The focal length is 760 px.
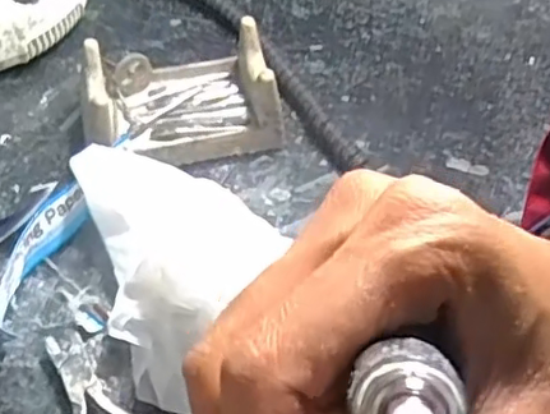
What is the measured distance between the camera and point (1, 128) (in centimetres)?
39.1

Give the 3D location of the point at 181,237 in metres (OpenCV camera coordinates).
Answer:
(-0.040, 0.013, 0.320)

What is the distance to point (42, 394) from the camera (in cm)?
30.0

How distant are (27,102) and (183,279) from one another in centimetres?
15.6

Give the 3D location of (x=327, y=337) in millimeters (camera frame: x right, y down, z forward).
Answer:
(9, 23, 132)

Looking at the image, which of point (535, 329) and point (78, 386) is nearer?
point (535, 329)

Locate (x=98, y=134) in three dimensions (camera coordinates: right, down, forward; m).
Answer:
(-0.083, -0.034, 0.353)

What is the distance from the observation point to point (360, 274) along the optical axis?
13.6 cm

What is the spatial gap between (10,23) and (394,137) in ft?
0.694

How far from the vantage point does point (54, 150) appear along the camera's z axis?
0.382 meters

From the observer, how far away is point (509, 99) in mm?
422

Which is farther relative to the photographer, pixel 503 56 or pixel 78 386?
pixel 503 56

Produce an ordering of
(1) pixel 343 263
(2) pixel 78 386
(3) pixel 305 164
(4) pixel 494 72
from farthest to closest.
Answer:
(4) pixel 494 72 → (3) pixel 305 164 → (2) pixel 78 386 → (1) pixel 343 263

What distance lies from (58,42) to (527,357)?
0.353m

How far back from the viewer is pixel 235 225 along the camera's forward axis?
32.5 cm

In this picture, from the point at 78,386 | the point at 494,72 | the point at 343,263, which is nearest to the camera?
the point at 343,263

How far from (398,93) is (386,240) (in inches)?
11.64

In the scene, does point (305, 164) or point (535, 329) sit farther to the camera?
point (305, 164)

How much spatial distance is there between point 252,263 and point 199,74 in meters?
0.133

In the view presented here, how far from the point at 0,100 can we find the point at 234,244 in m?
0.172

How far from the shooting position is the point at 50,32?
0.414 metres

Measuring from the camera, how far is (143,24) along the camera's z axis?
45.1 cm

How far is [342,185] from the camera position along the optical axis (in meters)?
0.159
